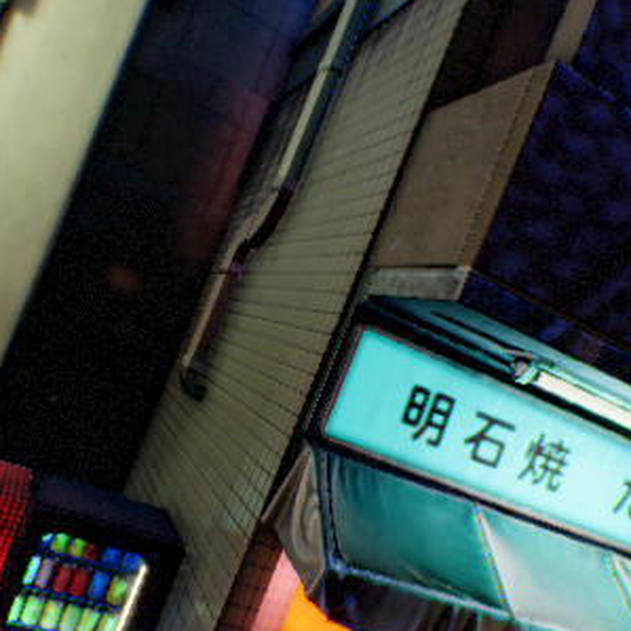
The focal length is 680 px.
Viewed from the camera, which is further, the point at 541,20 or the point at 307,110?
the point at 307,110

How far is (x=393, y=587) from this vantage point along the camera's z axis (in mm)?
3536

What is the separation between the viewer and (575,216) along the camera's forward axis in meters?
3.42

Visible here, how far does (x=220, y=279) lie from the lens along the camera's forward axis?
6482 millimetres

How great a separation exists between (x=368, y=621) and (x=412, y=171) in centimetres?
264

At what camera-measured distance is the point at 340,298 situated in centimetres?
435

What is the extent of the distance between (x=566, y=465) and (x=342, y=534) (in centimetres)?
196

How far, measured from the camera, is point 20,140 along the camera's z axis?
16.9ft

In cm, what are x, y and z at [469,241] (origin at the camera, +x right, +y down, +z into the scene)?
(74, -34, 334)

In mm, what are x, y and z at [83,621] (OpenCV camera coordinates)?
(-1696, 2245, 4714)

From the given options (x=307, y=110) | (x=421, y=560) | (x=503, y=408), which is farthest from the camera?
(x=307, y=110)

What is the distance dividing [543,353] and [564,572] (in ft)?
6.29

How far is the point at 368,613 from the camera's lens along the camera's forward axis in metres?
3.52

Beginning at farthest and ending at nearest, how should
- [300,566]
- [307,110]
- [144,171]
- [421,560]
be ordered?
[144,171] → [307,110] → [421,560] → [300,566]

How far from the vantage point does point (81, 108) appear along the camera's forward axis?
5301 millimetres

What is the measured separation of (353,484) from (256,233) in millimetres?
2658

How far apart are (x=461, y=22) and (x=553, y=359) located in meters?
2.24

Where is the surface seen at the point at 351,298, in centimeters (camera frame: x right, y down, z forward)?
(22, -9, 430)

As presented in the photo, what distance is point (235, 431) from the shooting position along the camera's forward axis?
17.0ft

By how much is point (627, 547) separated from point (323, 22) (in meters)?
5.83

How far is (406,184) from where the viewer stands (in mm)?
4268

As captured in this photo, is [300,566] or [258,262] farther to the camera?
[258,262]
